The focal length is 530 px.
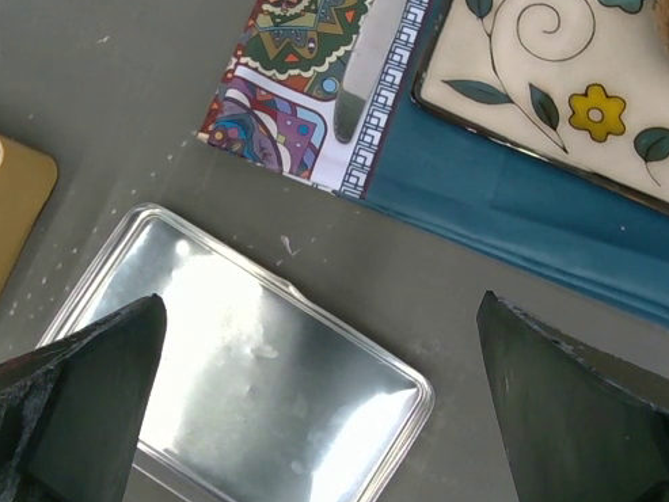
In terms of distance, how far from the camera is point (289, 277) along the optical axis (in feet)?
0.971

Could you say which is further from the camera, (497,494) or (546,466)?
(497,494)

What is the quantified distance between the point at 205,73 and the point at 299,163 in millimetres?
77

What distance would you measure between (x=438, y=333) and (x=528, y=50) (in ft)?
0.542

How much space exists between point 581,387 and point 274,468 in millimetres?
231

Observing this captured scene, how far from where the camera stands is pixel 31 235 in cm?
29.6

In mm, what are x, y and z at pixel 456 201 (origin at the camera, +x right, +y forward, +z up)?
(68, 296, 28)

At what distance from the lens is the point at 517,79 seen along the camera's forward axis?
0.954 feet

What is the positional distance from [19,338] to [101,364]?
225 millimetres

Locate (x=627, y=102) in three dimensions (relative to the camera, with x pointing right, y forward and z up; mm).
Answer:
(164, 293, 83)

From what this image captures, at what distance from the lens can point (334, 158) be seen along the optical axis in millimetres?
295

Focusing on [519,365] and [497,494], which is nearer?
[519,365]

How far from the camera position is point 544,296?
29.7 centimetres

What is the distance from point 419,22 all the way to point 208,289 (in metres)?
0.194

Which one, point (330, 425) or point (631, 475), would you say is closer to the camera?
point (631, 475)

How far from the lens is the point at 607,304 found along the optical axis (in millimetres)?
298

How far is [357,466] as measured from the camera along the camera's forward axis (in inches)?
11.39

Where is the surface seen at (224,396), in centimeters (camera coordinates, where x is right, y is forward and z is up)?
(-6.0, 29.1, -7.9)

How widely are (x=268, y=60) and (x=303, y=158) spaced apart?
0.191 feet

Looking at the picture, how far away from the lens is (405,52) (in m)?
0.301

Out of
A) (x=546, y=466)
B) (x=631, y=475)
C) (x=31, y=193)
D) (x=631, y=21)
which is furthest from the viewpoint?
(x=631, y=21)

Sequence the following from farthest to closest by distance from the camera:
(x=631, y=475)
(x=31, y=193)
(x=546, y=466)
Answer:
(x=31, y=193) > (x=546, y=466) > (x=631, y=475)

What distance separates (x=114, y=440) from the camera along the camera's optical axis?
0.379 feet
